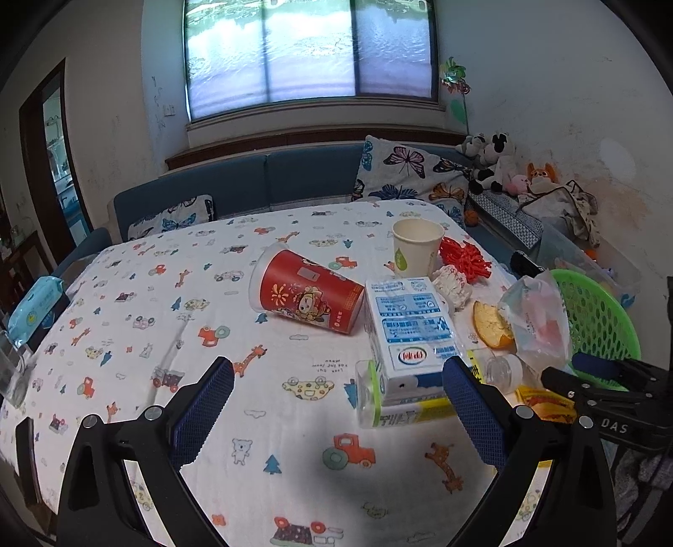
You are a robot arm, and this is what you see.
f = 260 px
I'd like to know the distance between the orange peel seen at (490, 326) and the blue-and-white milk carton seen at (410, 336).
(A) 0.404 m
(B) 0.162 m
(C) 0.638 m
(D) 0.256 m
Answer:
(B) 0.162 m
I'd like to know the distance between the tipped red cup seen at (306, 294) and the cartoon-print tablecloth seen at (168, 319).
(A) 0.392 m
(B) 0.140 m
(C) 0.234 m
(D) 0.083 m
Answer:
(C) 0.234 m
I'd like to know the distance between the yellow label seen at (403, 410) and the upright paper cup seen at (416, 248).
(A) 1.776 m
(B) 0.195 m
(C) 0.850 m
(D) 0.407 m
Answer:
(B) 0.195 m
I'd like to know the distance between point (229, 104) and point (192, 106).
(A) 0.155 m
(B) 0.334 m
Answer:
(B) 0.334 m
I'd like to know the distance between point (315, 356) and point (357, 91).
(A) 2.098 m
(B) 0.596 m
(C) 1.118 m
Answer:
(A) 2.098 m
I'd like to know the distance between point (391, 331) and point (404, 129).
(A) 4.954 m
(B) 2.836 m
(C) 1.623 m
(D) 0.929 m
Answer:
(C) 1.623 m
Depth reading at the upright paper cup seen at (416, 248)?
(A) 0.065 m
(B) 0.141 m
(C) 0.306 m
Answer:
(C) 0.306 m
